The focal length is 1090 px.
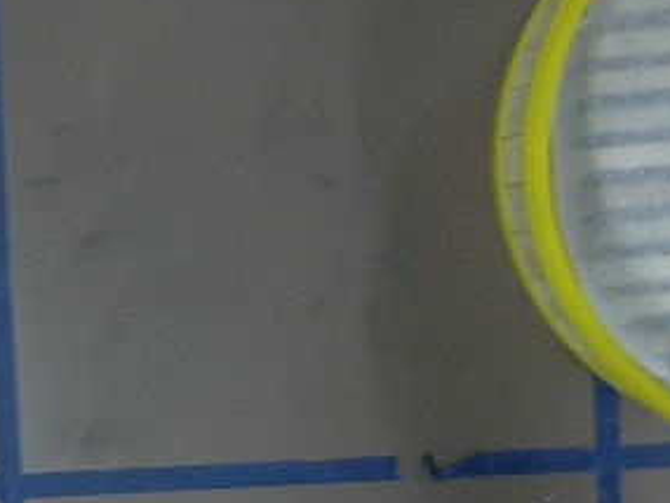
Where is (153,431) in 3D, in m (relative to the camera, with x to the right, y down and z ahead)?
(-0.072, 0.071, 0.430)

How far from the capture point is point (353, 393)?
0.43m

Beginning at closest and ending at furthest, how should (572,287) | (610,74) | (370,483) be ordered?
(572,287) < (610,74) < (370,483)

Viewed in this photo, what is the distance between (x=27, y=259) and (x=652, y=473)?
0.26 metres

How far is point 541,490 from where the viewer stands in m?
0.44

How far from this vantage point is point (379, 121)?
42.6 cm

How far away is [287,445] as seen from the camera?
0.43 metres

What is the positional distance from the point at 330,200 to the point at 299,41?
0.208 feet

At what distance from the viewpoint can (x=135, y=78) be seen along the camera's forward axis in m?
0.42

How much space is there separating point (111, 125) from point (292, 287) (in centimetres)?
9.5

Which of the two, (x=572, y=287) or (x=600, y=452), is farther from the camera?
(x=600, y=452)

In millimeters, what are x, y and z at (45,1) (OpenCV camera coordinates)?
(-112, -97, 416)

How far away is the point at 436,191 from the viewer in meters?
0.43

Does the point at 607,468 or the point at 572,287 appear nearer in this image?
the point at 572,287

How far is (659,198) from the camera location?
41.5cm

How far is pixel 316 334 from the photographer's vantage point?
431 mm

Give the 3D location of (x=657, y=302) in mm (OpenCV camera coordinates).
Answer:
(122, 19, 416)

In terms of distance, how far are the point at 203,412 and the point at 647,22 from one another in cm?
22.7

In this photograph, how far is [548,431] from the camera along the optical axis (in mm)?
439

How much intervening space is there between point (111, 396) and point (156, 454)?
0.097 feet

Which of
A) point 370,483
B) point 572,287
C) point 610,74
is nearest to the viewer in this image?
point 572,287

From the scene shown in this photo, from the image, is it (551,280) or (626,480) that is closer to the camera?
(551,280)

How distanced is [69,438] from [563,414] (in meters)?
0.20
